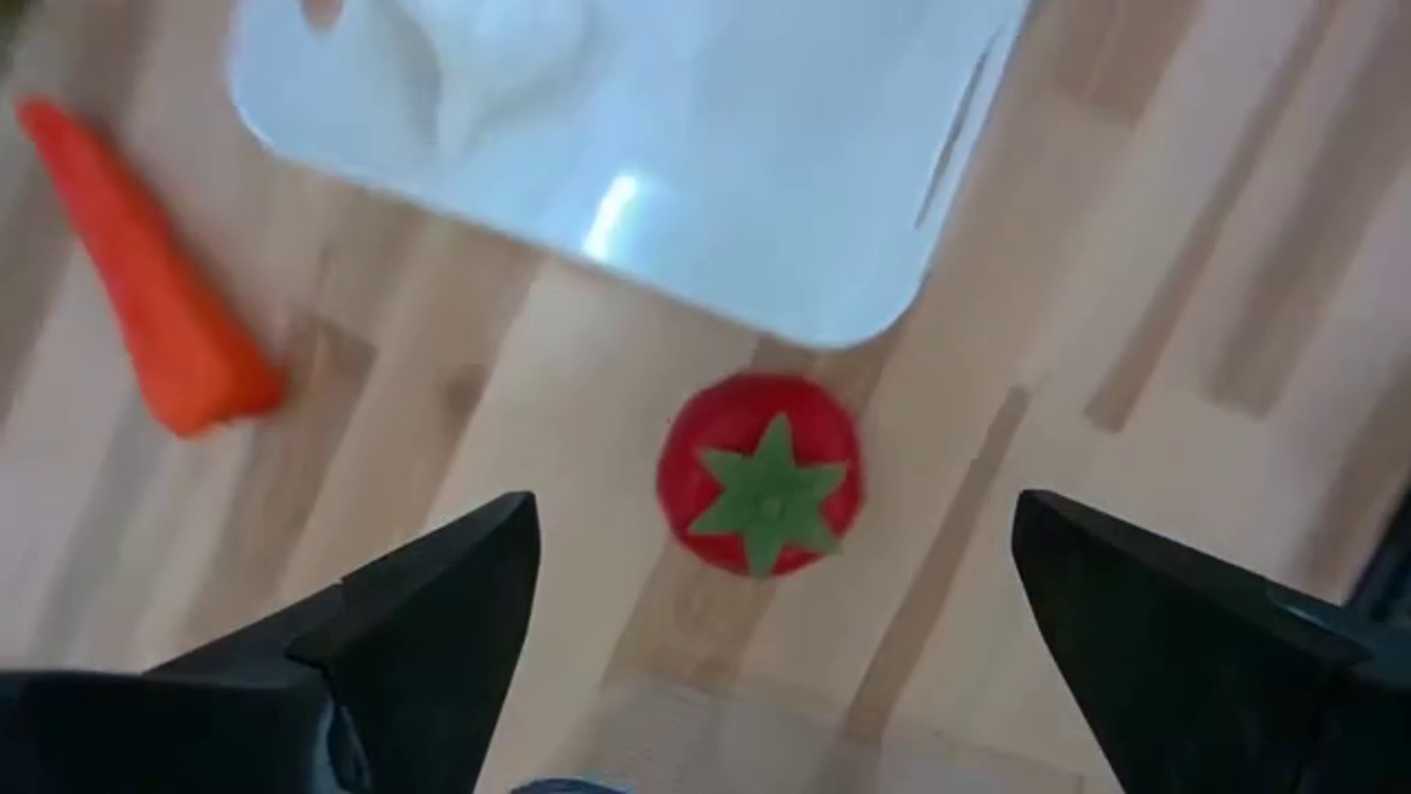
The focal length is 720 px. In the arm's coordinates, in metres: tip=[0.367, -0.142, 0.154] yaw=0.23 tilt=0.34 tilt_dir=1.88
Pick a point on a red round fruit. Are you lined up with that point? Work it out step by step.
Red round fruit: pixel (763, 473)
Spot straight below the gripper: (758, 467)
Gap right in the image ~ 0.001 m
Gap up in the image ~ -0.002 m
Image right, in the arm's axes = (cos(yaw), sin(yaw)) = (cos(0.23), sin(0.23)) = (0.974, 0.228)
Image up, in the arm's axes = (-sin(yaw), cos(yaw)) = (-0.228, 0.974)
Move = gap right * image right + gap up * image up = 0.001 * (0.974, 0.228) + (-0.002) * (-0.228, 0.974) = (0.001, -0.002) m
Target = tip + move = (0.367, -0.142) + (0.001, -0.002) = (0.368, -0.144) m
Length of the move = sqrt(0.001**2 + (-0.002)**2) = 0.002 m
Lined up (within 0.02 m)? 0.002 < 0.02, so yes
